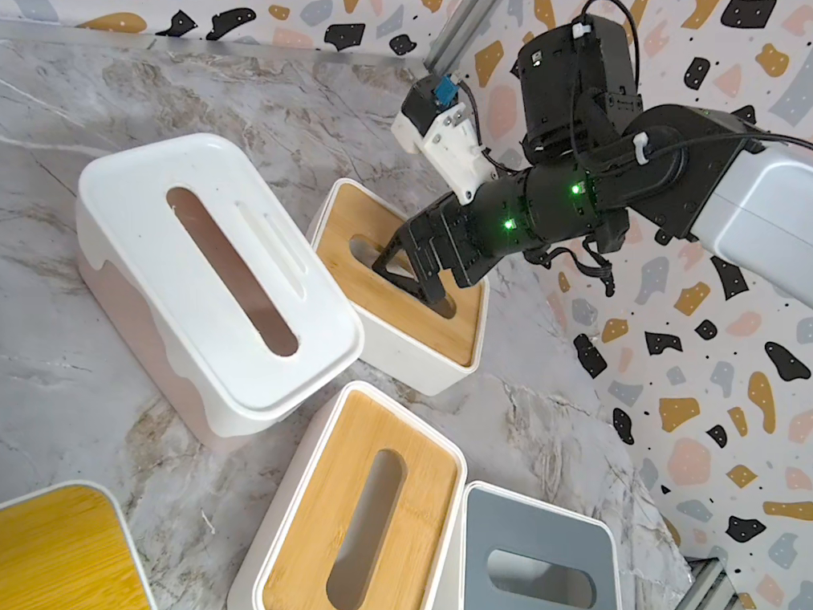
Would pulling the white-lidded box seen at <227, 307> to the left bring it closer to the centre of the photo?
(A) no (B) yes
A
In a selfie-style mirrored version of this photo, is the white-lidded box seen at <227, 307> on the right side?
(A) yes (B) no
A
